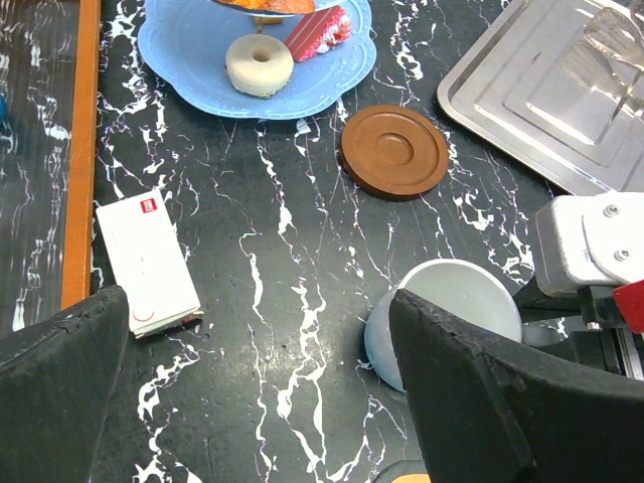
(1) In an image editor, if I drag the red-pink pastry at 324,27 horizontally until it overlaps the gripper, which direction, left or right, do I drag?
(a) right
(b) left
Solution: (b) left
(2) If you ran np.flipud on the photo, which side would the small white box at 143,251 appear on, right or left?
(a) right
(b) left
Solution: (b) left
